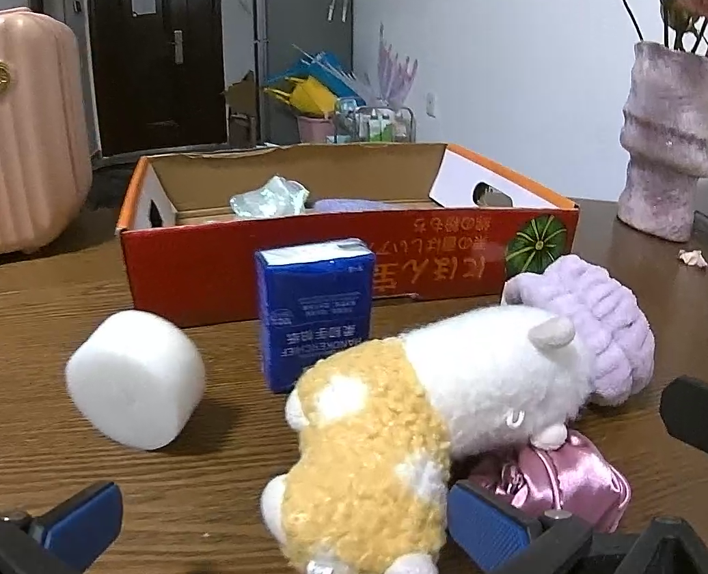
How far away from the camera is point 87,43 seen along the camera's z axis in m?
3.745

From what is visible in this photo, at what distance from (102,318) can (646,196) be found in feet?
2.001

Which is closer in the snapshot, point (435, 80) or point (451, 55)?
point (451, 55)

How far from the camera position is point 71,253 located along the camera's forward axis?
1.383 feet

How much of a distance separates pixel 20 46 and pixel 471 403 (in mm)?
428

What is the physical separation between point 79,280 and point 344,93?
2207mm

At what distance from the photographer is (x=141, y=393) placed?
19.4 cm

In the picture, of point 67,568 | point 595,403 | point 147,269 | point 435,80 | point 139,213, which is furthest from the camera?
point 435,80

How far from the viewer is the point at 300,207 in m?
0.403

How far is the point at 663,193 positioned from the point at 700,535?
1.589ft

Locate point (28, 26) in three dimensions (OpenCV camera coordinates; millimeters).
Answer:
(-260, -234, 326)

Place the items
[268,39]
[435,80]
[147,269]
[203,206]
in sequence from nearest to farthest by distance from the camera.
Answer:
1. [147,269]
2. [203,206]
3. [435,80]
4. [268,39]

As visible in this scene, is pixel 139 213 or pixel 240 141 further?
pixel 240 141

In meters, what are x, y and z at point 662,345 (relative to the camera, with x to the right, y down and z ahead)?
(0.235, 0.035, 0.335)

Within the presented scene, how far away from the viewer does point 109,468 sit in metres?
0.203

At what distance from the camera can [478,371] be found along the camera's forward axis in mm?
172

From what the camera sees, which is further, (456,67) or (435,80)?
(435,80)

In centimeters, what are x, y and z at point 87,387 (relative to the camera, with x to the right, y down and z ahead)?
(-11.5, 4.1, 19.7)

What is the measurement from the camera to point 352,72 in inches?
111.31

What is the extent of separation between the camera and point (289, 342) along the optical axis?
0.809 feet

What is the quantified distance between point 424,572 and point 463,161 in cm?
46.0

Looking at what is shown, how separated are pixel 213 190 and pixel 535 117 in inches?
39.15

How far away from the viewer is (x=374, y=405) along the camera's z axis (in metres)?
0.170
